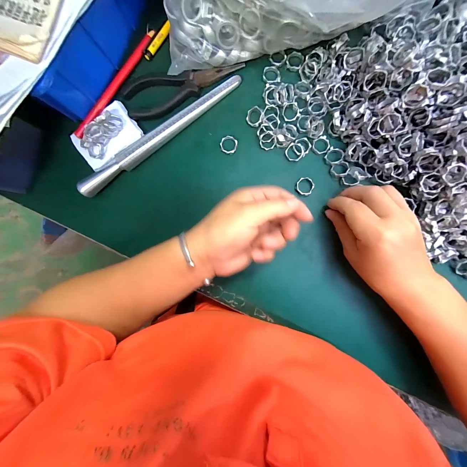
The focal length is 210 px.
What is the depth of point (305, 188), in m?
0.263
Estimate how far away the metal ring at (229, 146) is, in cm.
27.0
